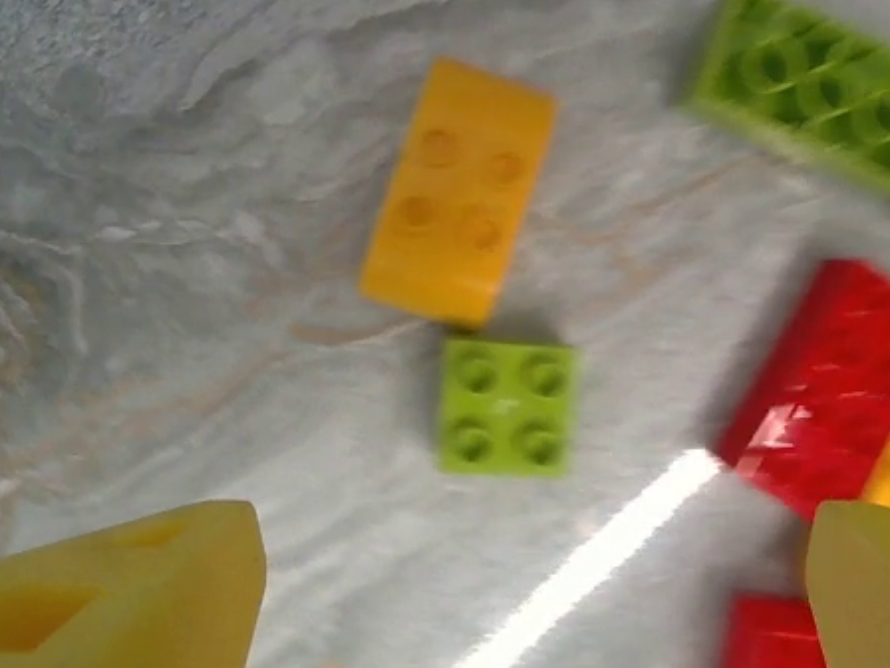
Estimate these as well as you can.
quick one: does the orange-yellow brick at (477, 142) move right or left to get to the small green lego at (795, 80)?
right
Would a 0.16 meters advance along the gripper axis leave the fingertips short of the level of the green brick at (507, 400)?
no
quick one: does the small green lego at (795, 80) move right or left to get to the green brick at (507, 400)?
left
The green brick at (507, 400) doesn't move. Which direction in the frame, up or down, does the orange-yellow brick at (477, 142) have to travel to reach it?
down
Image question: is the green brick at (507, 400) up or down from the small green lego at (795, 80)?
down
